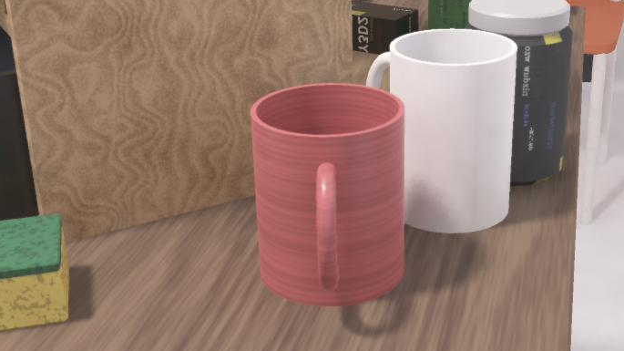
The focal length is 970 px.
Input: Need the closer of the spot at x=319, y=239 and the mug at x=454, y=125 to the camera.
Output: spot at x=319, y=239
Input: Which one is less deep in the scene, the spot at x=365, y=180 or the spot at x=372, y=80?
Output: spot at x=365, y=180
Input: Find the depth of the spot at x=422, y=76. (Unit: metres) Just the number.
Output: 0.589
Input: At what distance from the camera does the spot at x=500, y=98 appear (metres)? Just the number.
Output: 0.597
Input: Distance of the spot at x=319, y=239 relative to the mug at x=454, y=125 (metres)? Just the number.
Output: 0.146
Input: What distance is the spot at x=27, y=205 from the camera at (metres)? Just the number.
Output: 0.633
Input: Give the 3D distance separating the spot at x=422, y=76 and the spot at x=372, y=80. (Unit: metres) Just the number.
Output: 0.089
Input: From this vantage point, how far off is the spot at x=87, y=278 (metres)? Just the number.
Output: 0.588
